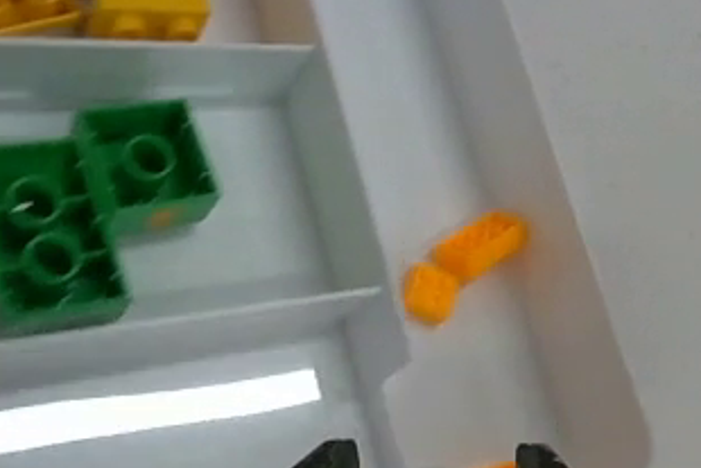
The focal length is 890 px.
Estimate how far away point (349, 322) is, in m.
0.285
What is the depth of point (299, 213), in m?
0.293
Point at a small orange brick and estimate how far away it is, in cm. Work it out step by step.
Pixel: (428, 295)
Edges: (418, 320), (439, 268)
Size in pixels = √((439 − 418)² + (320 − 268)²) = 56 px
Actual size ≈ 2.0 cm
Distance = focal length × actual size ÷ size in pixels = 890 × 2.0 ÷ 56 = 31.8 cm
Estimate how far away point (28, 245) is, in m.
0.224
